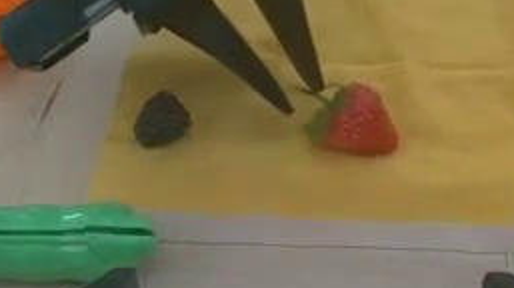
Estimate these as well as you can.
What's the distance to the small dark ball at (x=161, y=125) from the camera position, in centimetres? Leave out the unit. 30.1
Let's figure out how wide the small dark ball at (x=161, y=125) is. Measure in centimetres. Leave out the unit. 2.7
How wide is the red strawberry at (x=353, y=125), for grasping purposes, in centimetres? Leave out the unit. 3.4
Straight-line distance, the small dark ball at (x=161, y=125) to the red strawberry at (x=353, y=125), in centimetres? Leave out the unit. 8.7
